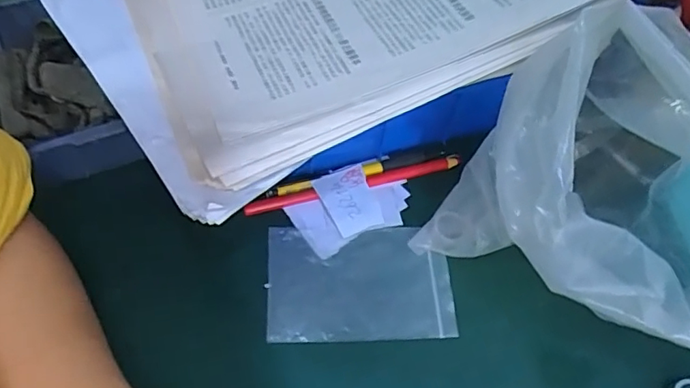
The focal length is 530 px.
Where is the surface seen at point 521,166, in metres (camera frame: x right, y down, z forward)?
(0.090, -0.014, 0.266)

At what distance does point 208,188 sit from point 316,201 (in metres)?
0.124

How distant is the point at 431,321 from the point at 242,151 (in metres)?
0.169

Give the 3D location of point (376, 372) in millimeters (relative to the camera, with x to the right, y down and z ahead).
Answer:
(20, 112, 335)

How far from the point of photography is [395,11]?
1.067ft

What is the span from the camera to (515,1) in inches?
12.20

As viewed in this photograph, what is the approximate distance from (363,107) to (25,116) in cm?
22.3

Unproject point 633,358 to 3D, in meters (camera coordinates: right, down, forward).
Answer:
(0.193, 0.110, 0.350)

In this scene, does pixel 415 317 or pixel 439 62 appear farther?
pixel 415 317

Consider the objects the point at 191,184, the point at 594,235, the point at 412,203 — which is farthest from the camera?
the point at 412,203

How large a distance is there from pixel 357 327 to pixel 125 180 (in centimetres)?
19.8

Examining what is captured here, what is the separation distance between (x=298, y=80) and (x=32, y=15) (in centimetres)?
25.3

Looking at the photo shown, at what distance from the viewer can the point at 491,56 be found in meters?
0.300

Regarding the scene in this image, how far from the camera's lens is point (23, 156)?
30.0 cm

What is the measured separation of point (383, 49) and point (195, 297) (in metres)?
0.193

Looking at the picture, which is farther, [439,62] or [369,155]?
[369,155]

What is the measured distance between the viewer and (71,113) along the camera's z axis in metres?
0.363

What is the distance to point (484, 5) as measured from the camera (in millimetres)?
314

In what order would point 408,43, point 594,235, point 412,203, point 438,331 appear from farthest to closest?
point 412,203 → point 438,331 → point 408,43 → point 594,235

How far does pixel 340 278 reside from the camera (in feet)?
1.182

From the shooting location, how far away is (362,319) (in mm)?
347

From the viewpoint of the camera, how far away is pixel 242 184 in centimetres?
27.6

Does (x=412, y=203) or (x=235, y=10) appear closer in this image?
(x=235, y=10)
